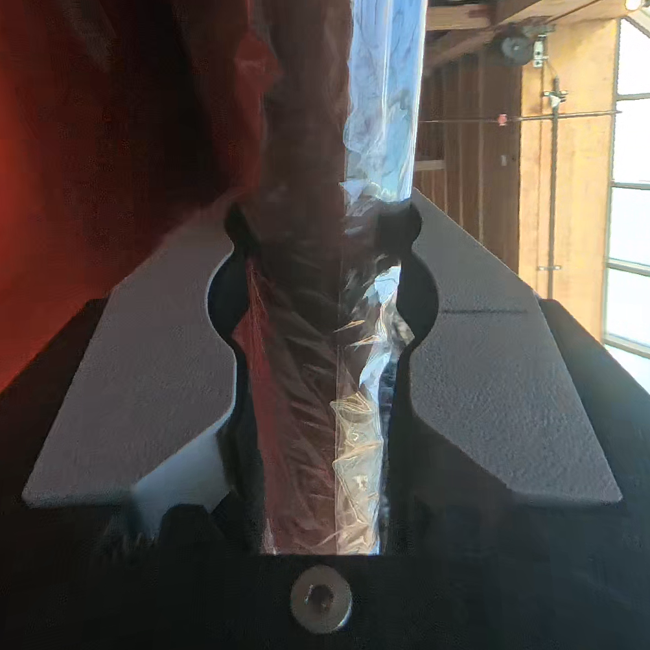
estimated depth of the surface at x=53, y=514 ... 6.6 centimetres.
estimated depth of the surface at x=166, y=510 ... 7.0 centimetres.
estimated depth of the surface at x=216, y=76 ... 9.8 centimetres.
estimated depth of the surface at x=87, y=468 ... 7.0 centimetres.
